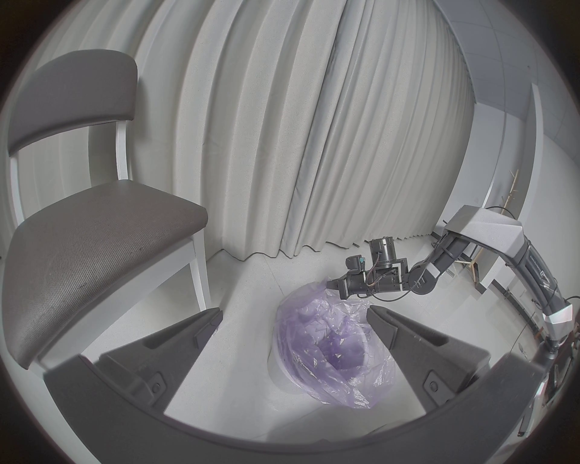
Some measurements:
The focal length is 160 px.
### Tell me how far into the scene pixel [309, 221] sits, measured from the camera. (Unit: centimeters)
I'd estimate 82.8 centimeters.

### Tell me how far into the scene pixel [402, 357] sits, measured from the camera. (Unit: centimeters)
I'd estimate 4.9 centimeters.

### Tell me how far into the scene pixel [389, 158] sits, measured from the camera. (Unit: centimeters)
I'd estimate 86.4 centimeters.

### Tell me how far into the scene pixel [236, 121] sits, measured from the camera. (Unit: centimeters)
I'd estimate 50.9 centimeters.

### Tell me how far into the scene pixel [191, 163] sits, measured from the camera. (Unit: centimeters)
I'd estimate 46.9 centimeters.

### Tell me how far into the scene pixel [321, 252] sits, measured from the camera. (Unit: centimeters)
I'd estimate 105.0 centimeters.

